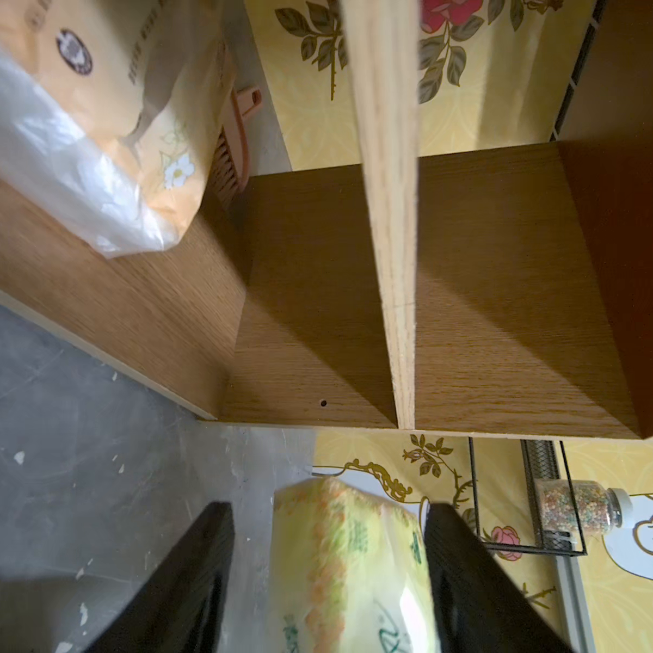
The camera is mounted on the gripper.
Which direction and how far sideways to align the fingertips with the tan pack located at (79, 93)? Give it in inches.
left: 3.0
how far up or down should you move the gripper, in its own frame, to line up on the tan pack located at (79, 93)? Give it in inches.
up: 3.7
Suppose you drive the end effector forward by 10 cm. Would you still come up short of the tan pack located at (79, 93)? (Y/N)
N
